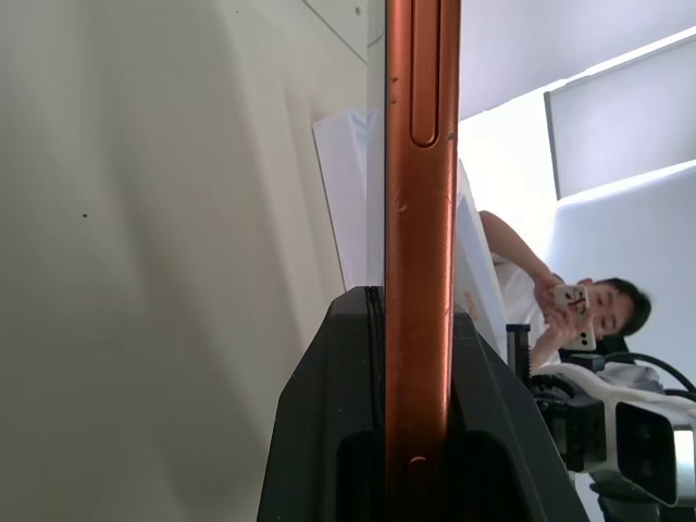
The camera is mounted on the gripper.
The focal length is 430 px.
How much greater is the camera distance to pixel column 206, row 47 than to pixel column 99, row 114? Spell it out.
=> Five centimetres.
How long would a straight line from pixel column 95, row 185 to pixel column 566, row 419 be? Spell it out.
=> Twenty-six centimetres.
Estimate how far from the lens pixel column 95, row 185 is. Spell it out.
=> Ten centimetres.
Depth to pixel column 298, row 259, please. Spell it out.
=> Eighteen centimetres.
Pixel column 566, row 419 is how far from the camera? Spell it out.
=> Twenty-four centimetres.
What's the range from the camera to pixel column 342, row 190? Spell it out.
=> Twenty-three centimetres.
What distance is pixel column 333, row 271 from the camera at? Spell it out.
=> Twenty centimetres.
